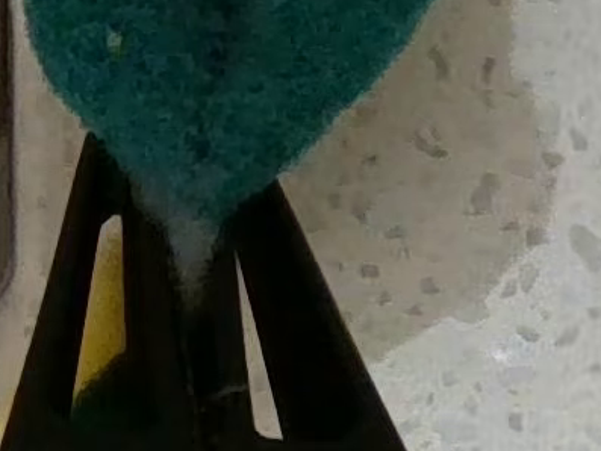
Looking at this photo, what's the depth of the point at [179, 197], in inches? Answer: 3.9 in.
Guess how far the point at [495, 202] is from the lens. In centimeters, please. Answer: 15.2 cm.
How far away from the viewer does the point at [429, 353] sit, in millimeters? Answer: 152 mm.
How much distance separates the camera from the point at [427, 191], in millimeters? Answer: 149 mm.
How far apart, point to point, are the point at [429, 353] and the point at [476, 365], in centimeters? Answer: 0.8 cm.
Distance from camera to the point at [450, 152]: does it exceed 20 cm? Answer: No.
